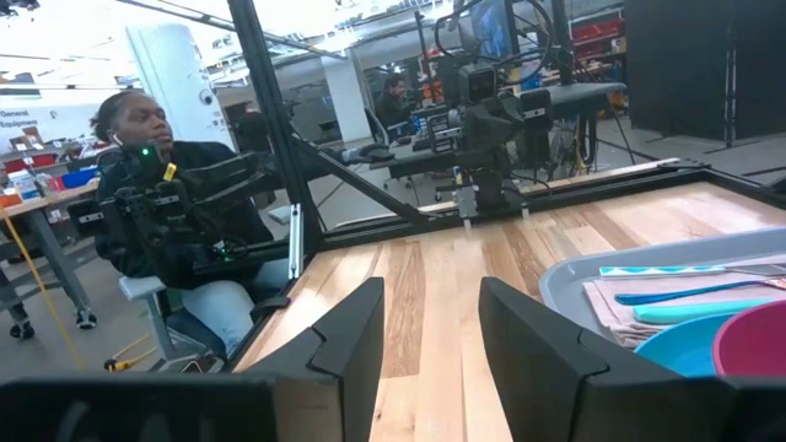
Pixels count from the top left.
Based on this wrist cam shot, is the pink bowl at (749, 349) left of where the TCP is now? Nope
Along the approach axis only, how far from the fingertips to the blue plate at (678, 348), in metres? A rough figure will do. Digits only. 0.16
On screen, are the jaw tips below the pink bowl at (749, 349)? Nope
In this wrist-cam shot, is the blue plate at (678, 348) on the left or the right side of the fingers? right
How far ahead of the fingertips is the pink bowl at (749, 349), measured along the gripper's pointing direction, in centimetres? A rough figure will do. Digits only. 10
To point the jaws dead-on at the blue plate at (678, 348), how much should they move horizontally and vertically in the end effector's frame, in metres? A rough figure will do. 0.21 to the right, then 0.15 down
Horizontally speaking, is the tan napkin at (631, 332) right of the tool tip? Yep
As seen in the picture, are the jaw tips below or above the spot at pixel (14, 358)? Above
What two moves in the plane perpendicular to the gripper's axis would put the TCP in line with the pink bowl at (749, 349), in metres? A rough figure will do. 0.21 to the right, then 0.10 down
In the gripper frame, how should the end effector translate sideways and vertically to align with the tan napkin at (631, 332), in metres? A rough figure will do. 0.20 to the right, then 0.16 down
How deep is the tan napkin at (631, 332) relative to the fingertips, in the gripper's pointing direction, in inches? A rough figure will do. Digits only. 8
